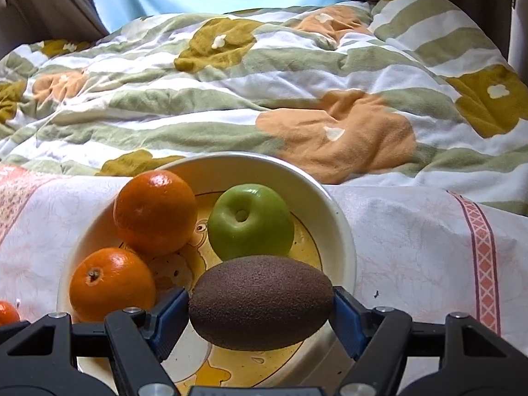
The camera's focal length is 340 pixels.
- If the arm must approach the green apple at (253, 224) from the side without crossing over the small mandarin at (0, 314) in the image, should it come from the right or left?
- right
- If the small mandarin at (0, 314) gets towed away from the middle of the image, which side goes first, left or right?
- left
